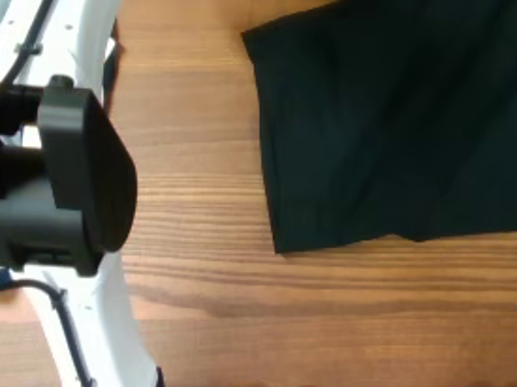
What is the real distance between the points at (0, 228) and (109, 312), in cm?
11.8
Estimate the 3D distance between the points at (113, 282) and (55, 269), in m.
0.064
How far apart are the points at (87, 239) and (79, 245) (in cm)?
0.6
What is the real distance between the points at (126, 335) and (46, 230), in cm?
16.2
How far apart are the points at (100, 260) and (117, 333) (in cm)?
10.3
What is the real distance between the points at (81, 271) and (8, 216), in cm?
5.7
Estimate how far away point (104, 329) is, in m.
0.596
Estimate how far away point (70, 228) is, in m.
0.512
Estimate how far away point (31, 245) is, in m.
0.526
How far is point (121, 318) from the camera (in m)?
0.627
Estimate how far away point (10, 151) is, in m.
0.531
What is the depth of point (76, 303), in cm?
56.6
